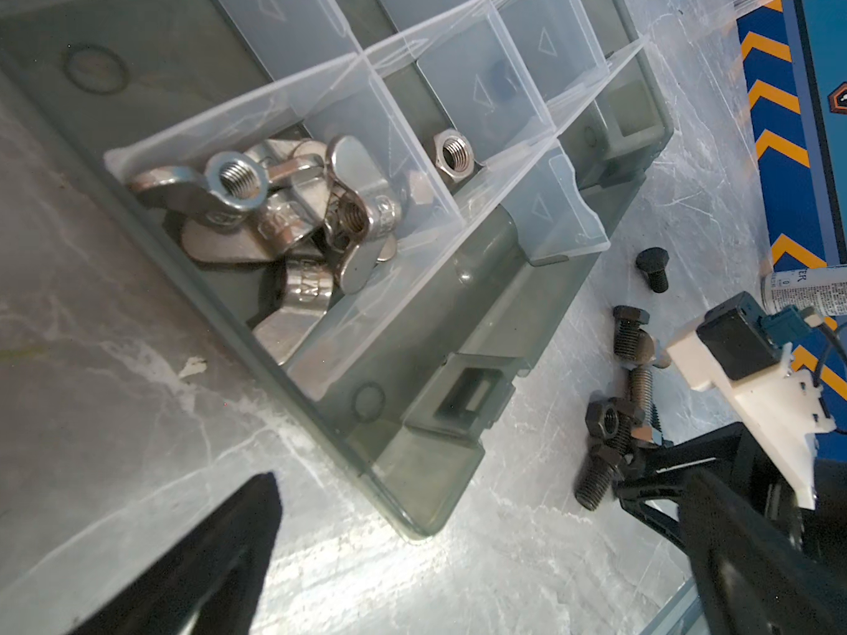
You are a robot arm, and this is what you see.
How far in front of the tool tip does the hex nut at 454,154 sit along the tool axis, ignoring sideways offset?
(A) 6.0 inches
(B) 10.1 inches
(A)
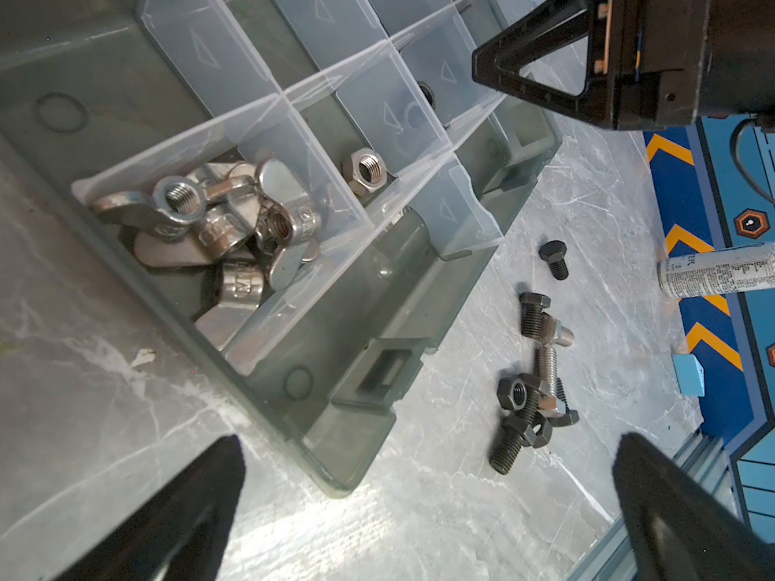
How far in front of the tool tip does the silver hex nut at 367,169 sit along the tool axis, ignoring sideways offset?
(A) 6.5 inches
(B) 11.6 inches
(A)
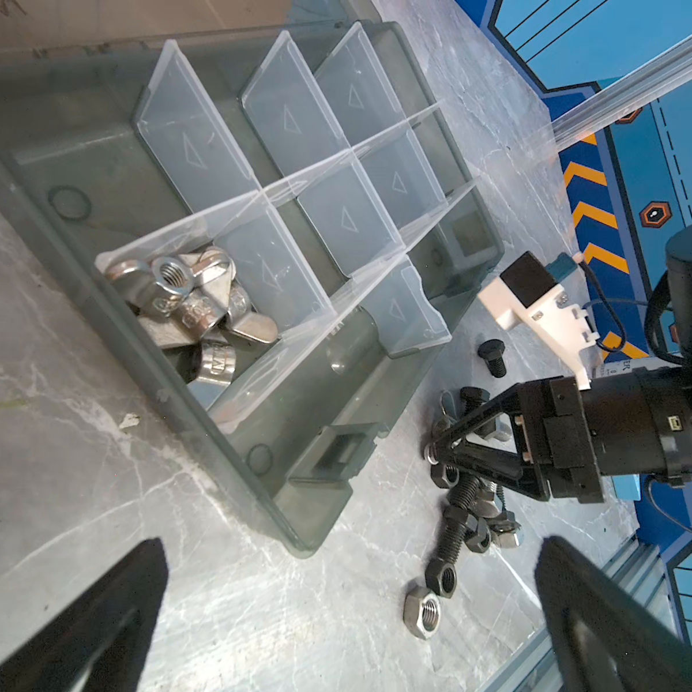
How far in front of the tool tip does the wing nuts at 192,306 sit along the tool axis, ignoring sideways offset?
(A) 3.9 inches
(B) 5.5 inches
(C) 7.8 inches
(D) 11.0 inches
(A)
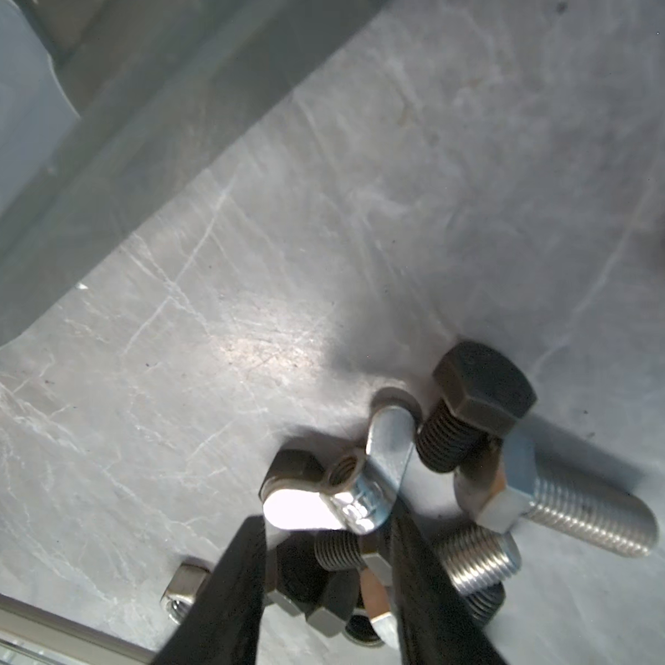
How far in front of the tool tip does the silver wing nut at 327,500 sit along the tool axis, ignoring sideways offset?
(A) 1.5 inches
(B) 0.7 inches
(B)
